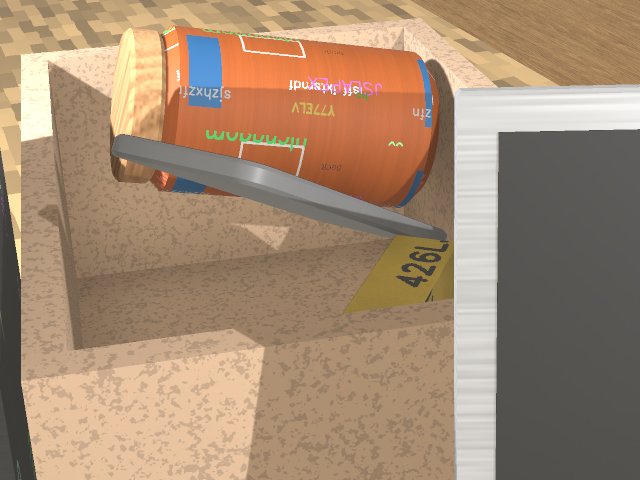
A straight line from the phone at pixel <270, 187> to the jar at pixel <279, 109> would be 11.4 cm long.
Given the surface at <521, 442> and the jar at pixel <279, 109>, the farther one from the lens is the jar at pixel <279, 109>.
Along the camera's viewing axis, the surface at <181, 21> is 106.8 cm out.
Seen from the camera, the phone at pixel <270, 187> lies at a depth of 40.2 cm.
